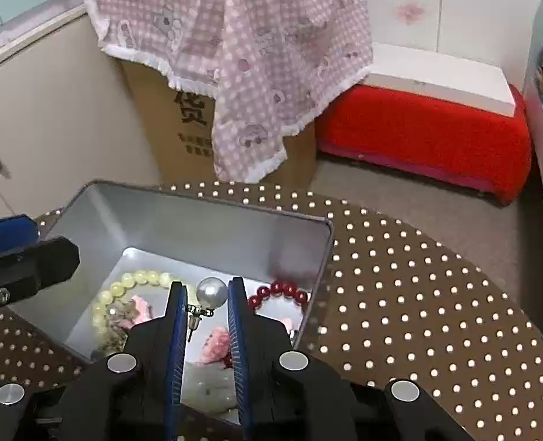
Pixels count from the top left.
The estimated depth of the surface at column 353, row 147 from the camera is 126.2 cm.
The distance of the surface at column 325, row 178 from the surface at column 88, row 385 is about 130.5 cm.
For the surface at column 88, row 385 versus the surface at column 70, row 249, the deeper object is the surface at column 70, row 249.
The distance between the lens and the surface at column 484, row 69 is 107.2 cm.
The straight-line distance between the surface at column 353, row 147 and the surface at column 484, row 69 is 60.5 cm.
